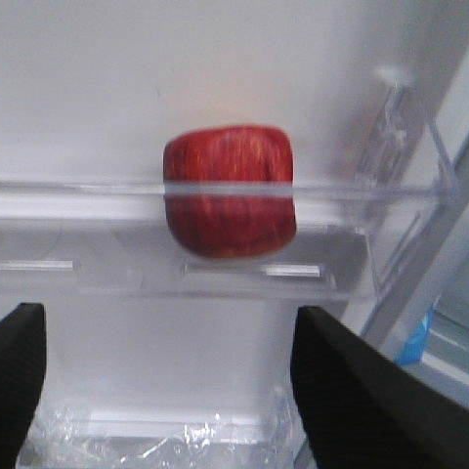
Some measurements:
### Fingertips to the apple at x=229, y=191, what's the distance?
Distance from the fingertips to the apple at x=229, y=191: 3.6 inches.

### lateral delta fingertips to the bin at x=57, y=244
The arm's lateral step to align the jaws with the bin at x=57, y=244 is 2.7 inches left.

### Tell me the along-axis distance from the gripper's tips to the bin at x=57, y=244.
Along the gripper's pointing direction, the bin at x=57, y=244 lies ahead of the fingertips by 6.6 inches.

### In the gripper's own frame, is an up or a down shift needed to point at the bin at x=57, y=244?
For pointing at the bin at x=57, y=244, the required vertical shift in the gripper's frame is down.

